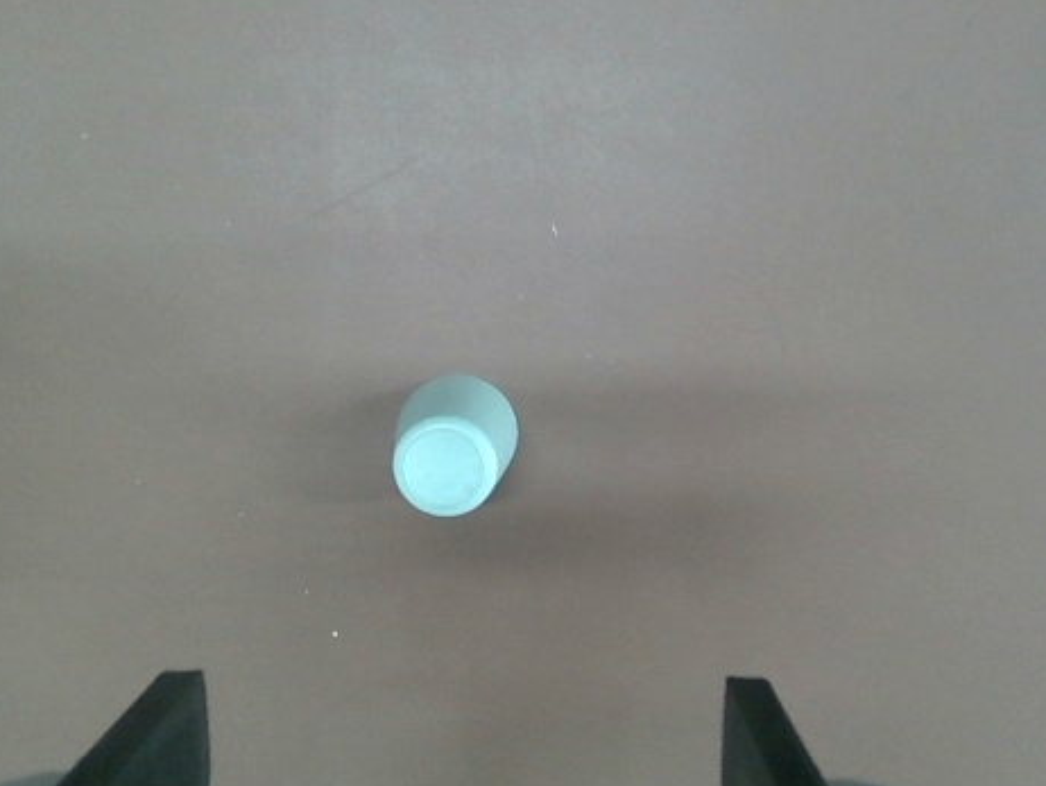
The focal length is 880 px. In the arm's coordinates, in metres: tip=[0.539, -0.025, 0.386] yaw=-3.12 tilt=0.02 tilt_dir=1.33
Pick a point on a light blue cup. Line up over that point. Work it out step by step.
Light blue cup: at (460, 422)
Spot straight below the gripper: (513, 388)
Offset right in the picture: about -0.026 m
Offset up in the picture: about -0.005 m
Picture right, in the arm's axes = (cos(yaw), sin(yaw)) = (cos(-3.12), sin(-3.12)) = (-1.000, -0.022)
Picture up, in the arm's axes = (-sin(yaw), cos(yaw)) = (0.022, -1.000)
Move = offset right * picture right + offset up * picture up = -0.026 * (-1.000, -0.022) + (-0.005) * (0.022, -1.000) = (0.026, 0.006) m
New position = tip + move = (0.539, -0.025) + (0.026, 0.006) = (0.565, -0.019) m
Length of the move = sqrt(0.026^2 + 0.006^2) = 0.027 m
Lined up already (within 0.02 m)? 0.027 >= 0.02, so no
